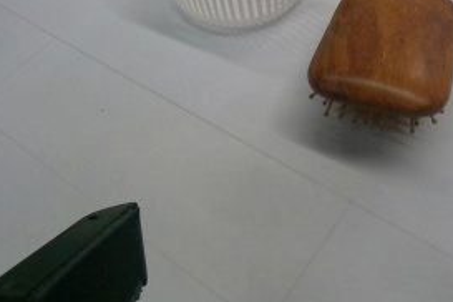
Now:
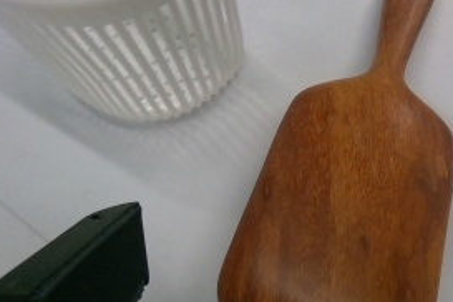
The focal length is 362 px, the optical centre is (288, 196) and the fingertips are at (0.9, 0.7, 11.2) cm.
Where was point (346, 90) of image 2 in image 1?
out of view
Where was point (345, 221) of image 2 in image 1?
[389, 32]
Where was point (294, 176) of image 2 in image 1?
[353, 18]
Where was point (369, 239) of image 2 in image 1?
[405, 39]
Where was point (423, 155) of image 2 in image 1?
[436, 7]
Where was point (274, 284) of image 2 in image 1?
[347, 59]
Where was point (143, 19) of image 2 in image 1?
out of view
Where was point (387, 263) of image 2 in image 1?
[418, 49]
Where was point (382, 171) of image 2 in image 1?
[410, 12]
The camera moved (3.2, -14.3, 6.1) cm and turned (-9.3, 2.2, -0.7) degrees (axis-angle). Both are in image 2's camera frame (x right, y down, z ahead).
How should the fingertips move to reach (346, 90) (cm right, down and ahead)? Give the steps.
In image 1: out of view, so can't triangulate
Estimated depth ~ 17.1 cm
Right of the camera = (x - centre x) * depth / focal length = (346 - 288) * 17.1 / 362 = 2.7 cm
Down from the camera = (y - centre y) * depth / focal length = (90 - 196) * 17.1 / 362 = -5.0 cm
Offset = (right, down, depth) - fingertips = (2.7, -5.0, 17.1) - (0.9, 0.7, 11.2) = (1.8, -5.7, 5.9) cm
Between the fingers? no
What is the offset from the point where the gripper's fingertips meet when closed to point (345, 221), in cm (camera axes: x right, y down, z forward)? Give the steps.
In image 1: (389, 32)
Lens distortion: small
With the camera's turn undone = (389, 32) rotated by (9.3, -2.2, 0.7) degrees = (385, -42)
Parallax in y = -42 - 221 = -263 px
Pixels from centre = -42 - 196 = -238 px
Depth = (focal length * move down - pixels from centre * move ahead) / parallax = (362 * (-14.3) - (-238) * 6.1) / (-263) = (-5176.6 - (-1451.8)) / (-263) = -3724.8 / (-263) = 14.2 cm
Right of the camera = (x - centre x) * depth / focal length = (345 - 288) * 14.2 / 362 = 2.2 cm
Down from the camera = (y - centre y) * depth / focal length = (221 - 196) * 14.2 / 362 = 1.0 cm
Offset = (right, down, depth) - fingertips = (2.2, 1.0, 14.2) - (0.9, 0.7, 11.2) = (1.3, 0.3, 3.0) cm
Between the fingers? no
